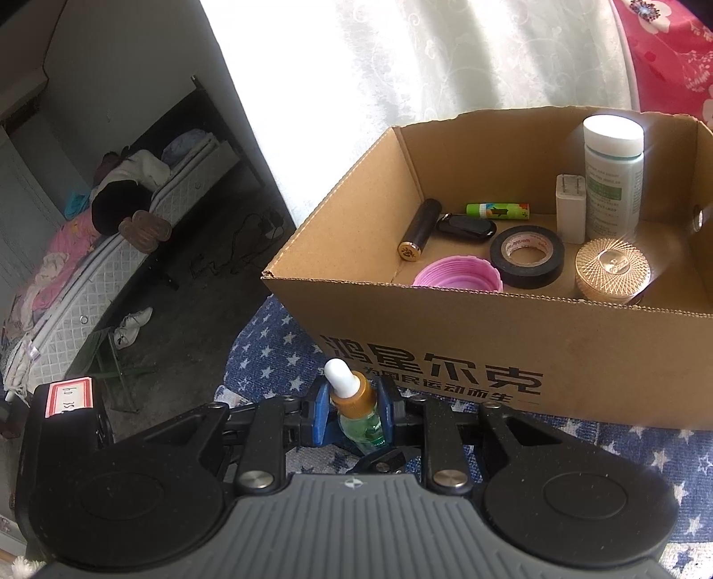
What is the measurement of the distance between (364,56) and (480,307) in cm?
50.7

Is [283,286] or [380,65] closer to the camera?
[283,286]

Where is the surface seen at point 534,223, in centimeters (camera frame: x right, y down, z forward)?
(17.1, -7.6, 27.8)

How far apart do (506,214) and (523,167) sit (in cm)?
5.0

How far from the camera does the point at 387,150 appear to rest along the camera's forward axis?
28.0 centimetres

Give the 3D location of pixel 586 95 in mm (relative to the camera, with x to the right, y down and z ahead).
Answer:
(671, -603, 642)

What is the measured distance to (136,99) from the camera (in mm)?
1819

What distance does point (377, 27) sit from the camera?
40.1 centimetres

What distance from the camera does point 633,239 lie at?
0.668 feet

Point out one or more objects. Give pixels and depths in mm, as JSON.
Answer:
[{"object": "pink lid", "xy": [456, 273], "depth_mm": 257}, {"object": "bed", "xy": [91, 280], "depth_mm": 1260}, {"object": "box", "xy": [467, 320], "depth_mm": 132}, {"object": "white pill bottle", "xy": [612, 178], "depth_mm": 173}, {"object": "black tape roll", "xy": [526, 254], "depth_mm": 255}, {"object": "gold-lidded jar", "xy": [612, 270], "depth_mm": 161}]

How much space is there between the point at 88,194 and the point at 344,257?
2.382 meters

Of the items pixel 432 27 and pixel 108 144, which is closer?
pixel 432 27

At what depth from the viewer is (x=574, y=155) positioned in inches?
8.67

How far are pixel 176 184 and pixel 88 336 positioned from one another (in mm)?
971

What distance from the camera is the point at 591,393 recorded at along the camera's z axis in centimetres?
12.9

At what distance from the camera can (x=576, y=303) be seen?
94mm

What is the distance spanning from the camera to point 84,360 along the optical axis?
1.088 m

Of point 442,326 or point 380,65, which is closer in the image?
point 442,326
